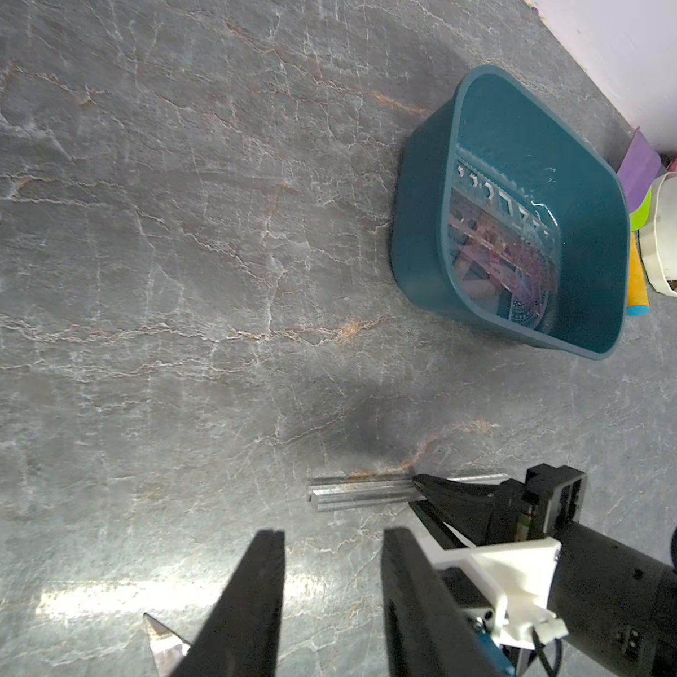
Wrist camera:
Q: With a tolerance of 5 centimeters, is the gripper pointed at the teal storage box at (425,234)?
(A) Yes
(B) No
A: B
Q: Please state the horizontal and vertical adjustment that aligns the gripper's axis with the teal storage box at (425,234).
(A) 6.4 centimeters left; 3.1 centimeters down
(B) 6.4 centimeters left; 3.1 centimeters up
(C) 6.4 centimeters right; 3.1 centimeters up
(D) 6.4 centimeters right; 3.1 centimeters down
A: C
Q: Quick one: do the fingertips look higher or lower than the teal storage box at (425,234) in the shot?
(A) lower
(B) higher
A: A
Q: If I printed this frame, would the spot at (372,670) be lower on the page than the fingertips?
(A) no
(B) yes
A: B
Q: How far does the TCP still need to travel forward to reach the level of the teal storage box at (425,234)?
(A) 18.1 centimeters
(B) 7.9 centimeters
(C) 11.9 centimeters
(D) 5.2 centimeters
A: A
